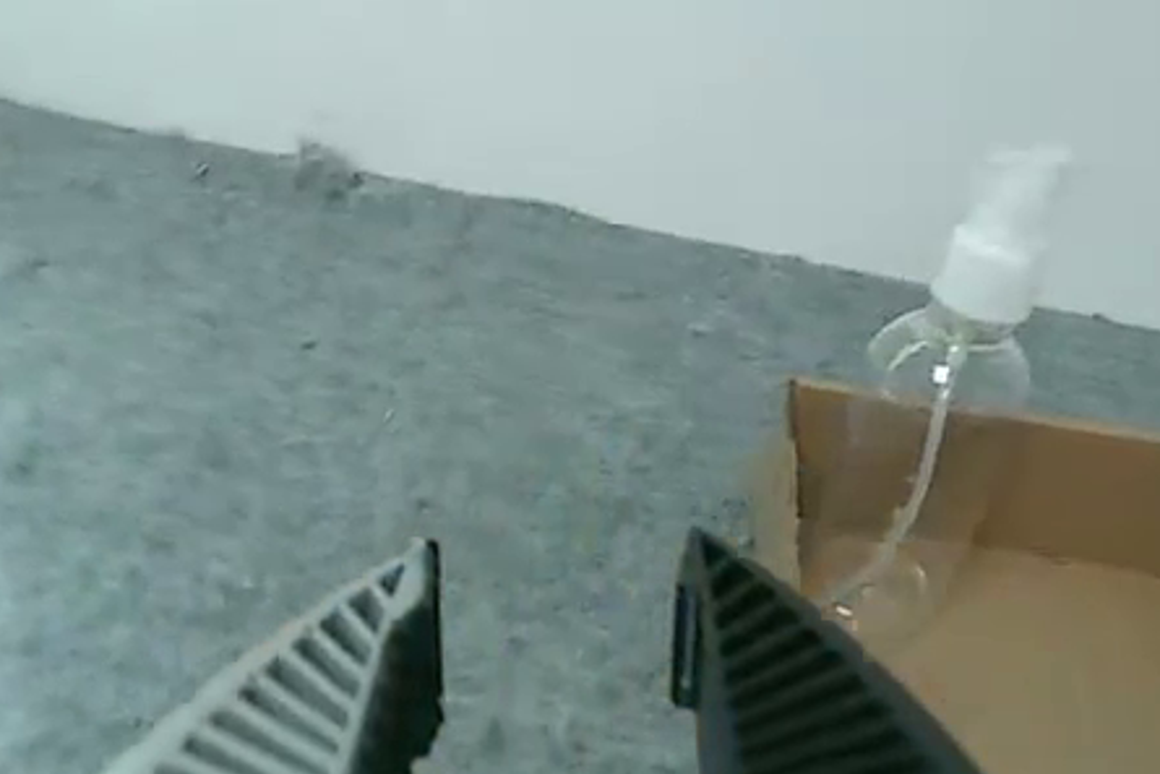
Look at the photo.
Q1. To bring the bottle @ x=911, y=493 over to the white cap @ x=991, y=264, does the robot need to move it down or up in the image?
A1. Up

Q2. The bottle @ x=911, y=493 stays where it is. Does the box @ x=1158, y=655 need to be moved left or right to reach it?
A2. Left

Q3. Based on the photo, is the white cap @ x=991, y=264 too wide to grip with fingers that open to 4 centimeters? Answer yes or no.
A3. No

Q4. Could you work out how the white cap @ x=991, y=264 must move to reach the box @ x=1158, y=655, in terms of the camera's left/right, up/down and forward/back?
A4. 7.4 centimeters to the right, then 10.7 centimeters down, then 7.2 centimeters forward

